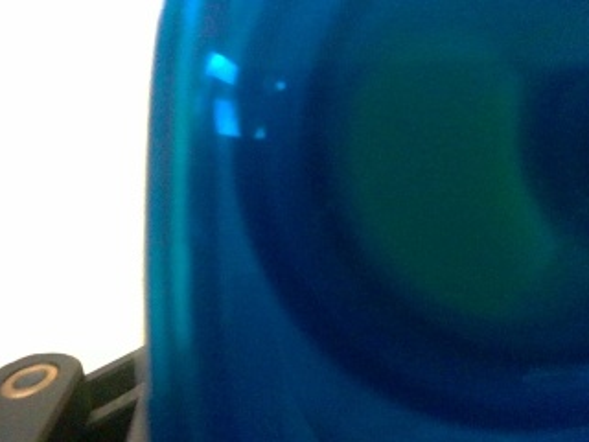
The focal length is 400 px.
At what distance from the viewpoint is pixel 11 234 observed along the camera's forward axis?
23.6cm

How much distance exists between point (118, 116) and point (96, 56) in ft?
0.134

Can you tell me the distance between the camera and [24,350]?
226 millimetres

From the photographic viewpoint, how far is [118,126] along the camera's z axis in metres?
0.237

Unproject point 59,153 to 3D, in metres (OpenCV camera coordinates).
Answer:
(-0.133, -0.038, 0.239)

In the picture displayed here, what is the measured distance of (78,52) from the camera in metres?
0.246

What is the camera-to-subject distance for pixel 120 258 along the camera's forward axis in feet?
0.742

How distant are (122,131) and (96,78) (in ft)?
0.122

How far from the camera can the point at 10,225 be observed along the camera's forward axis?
236mm

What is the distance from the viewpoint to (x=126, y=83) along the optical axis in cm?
24.0

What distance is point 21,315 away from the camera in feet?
0.750

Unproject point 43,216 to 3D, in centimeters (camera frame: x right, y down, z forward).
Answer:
(-13.9, -0.3, 23.5)

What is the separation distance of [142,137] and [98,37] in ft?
0.226

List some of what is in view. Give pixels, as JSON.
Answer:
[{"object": "blue bottle", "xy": [427, 221]}]

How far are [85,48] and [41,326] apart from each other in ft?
0.526
